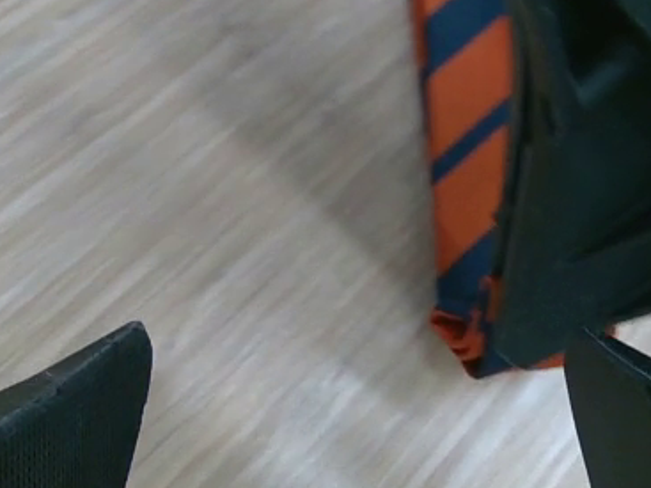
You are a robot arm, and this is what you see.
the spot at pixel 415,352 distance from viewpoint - 8.9 in
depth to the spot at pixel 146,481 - 8.1 in
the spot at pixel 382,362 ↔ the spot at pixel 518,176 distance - 3.4 in
